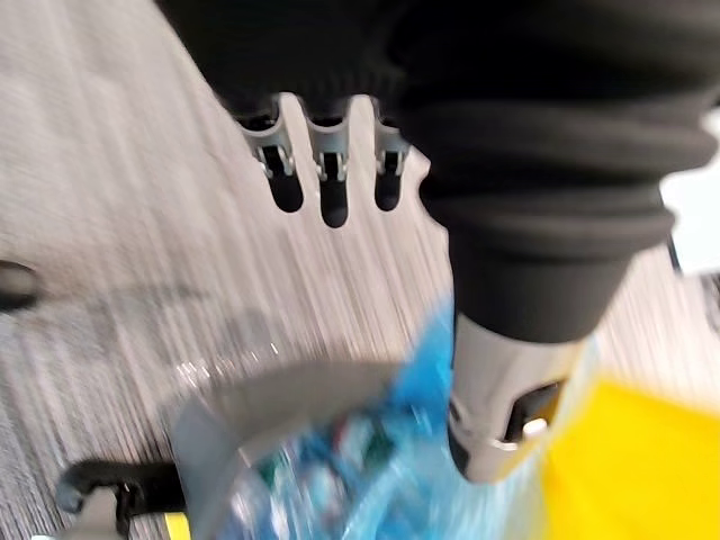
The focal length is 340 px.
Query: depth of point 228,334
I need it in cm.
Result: Its depth is about 55.6 cm.
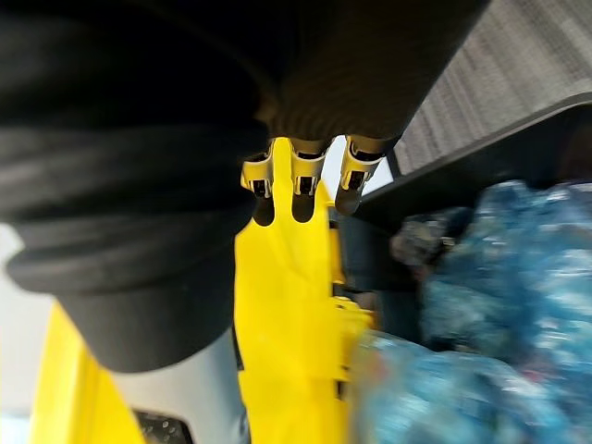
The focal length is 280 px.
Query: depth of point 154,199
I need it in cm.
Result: Its depth is about 5.1 cm.
